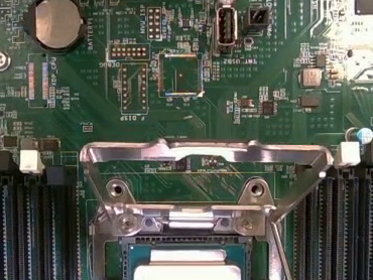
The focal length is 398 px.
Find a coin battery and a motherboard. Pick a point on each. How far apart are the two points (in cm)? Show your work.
Coin battery: pixel (57, 23), depth ≈ 15.4 cm
Motherboard: pixel (178, 70), depth ≈ 15.8 cm
Difference across the image ≈ 5.0 cm
Depth difference = 15.8 - 15.4 = 0.4 cm
Total distance = sqrt(difference across the image^2 + depth difference^2) = sqrt(5.0^2 + 0.4^2) = 5.0 cm
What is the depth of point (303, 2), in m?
0.156
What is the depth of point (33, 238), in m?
0.160
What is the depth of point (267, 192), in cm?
15.9
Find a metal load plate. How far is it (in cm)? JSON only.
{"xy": [203, 172], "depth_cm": 16.0}
